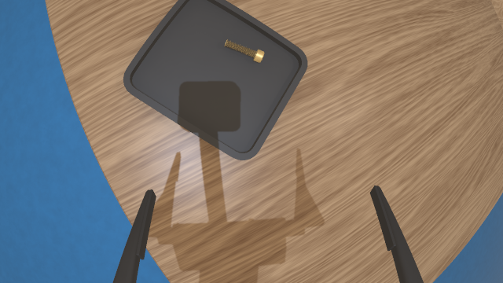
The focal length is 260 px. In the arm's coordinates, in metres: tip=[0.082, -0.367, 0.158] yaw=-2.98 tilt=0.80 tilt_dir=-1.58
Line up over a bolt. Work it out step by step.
Bolt: pixel (247, 51)
Spot straight below the gripper: (229, 164)
Gap right in the image ≈ 0.016 m
Gap up in the image ≈ 0.111 m
Image right, in the arm's axes = (cos(yaw), sin(yaw)) = (cos(-2.98), sin(-2.98)) = (-0.987, -0.161)
Image up, in the arm's axes = (-sin(yaw), cos(yaw)) = (0.161, -0.987)
Move = gap right × image right + gap up × image up = 0.016 × (-0.987, -0.161) + 0.111 × (0.161, -0.987) = (0.002, -0.112) m
Target = tip + move = (0.082, -0.367) + (0.002, -0.112) = (0.084, -0.479) m
Length of the move = √(0.002² + (-0.112)²) = 0.112 m
Lined up before moving (within 0.02 m)? 0.112 ≥ 0.02, so no
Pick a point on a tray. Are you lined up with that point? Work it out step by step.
Tray: pixel (217, 75)
Spot straight below the gripper: (229, 164)
Gap right in the image ≈ -0.012 m
Gap up in the image ≈ 0.088 m
Image right, in the arm's axes = (cos(yaw), sin(yaw)) = (cos(-2.98), sin(-2.98)) = (-0.987, -0.161)
Image up, in the arm's axes = (-sin(yaw), cos(yaw)) = (0.161, -0.987)
Move = gap right × image right + gap up × image up = -0.012 × (-0.987, -0.161) + 0.088 × (0.161, -0.987) = (0.026, -0.085) m
Target = tip + move = (0.082, -0.367) + (0.026, -0.085) = (0.108, -0.452) m
Length of the move = √(0.026² + (-0.085)²) = 0.089 m
Lined up (within 0.02 m)? 0.089 ≥ 0.02, so no
